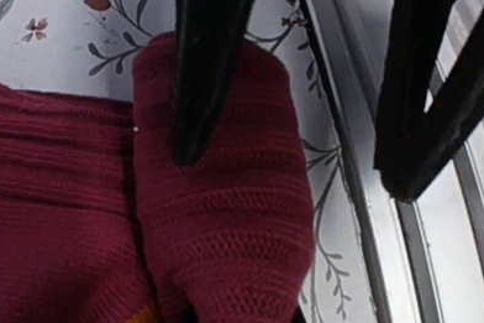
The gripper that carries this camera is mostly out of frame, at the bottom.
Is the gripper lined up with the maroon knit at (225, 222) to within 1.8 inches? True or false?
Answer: True.
